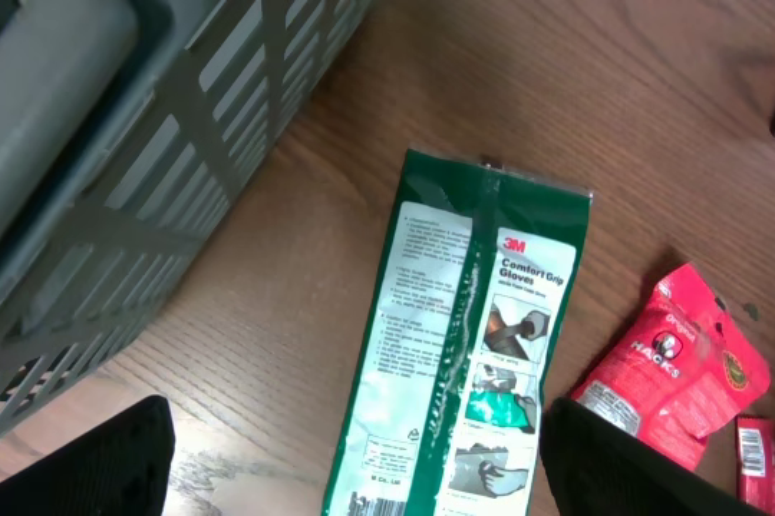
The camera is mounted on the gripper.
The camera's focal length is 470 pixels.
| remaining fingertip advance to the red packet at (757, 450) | 6.9 inches |
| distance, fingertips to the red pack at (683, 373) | 12.1 inches |
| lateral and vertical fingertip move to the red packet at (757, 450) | 11.8 inches to the right and 8.1 inches down |
